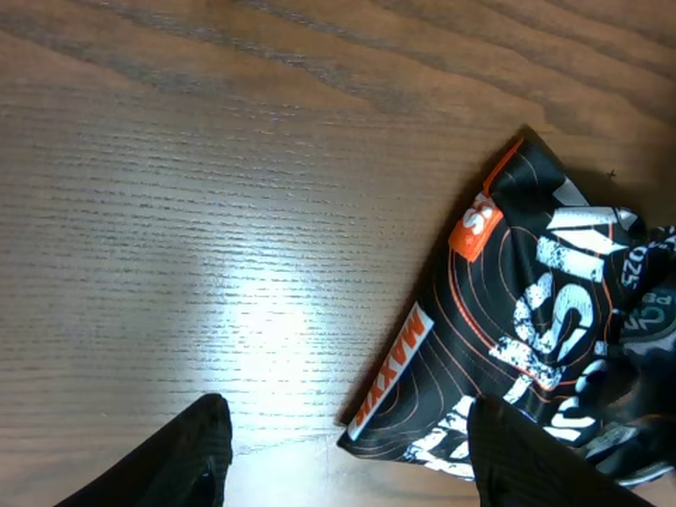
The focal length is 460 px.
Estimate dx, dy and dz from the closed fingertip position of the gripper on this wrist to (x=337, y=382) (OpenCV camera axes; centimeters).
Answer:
(-0.2, 3.7, 15.5)

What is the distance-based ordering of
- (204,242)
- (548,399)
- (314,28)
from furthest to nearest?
(548,399) > (204,242) > (314,28)

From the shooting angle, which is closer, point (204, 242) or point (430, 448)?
point (204, 242)

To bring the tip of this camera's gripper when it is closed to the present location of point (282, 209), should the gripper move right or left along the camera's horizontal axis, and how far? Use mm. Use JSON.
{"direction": "left", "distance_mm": 26}

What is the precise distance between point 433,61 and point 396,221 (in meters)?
0.071

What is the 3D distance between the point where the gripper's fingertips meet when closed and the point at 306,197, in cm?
12.1

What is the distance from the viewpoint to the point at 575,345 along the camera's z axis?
221 millimetres

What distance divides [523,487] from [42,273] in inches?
7.79

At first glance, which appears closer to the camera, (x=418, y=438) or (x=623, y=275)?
(x=623, y=275)

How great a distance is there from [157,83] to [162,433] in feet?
0.453

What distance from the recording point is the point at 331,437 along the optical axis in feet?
0.878

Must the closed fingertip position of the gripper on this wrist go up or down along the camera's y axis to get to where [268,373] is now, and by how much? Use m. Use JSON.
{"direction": "down", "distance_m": 0.029}

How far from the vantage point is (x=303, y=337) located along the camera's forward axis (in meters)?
0.232

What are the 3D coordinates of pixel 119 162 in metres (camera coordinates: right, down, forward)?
(-0.085, -0.035, 0.179)

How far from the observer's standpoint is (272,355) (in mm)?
233

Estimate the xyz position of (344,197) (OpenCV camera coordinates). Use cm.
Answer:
(0.3, -2.5, 20.4)

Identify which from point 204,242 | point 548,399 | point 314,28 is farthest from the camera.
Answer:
point 548,399

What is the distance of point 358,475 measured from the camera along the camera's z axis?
287 millimetres

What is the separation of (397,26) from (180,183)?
106mm

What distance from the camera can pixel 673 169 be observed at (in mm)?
231

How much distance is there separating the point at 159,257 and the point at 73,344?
59 millimetres

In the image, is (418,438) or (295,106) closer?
(295,106)

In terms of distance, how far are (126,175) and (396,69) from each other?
116mm

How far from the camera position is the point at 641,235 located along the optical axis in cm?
21.5

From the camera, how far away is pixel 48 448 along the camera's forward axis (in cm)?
23.2

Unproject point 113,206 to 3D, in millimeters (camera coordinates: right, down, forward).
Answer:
(-90, -19, 186)

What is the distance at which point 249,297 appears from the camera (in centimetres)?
21.6
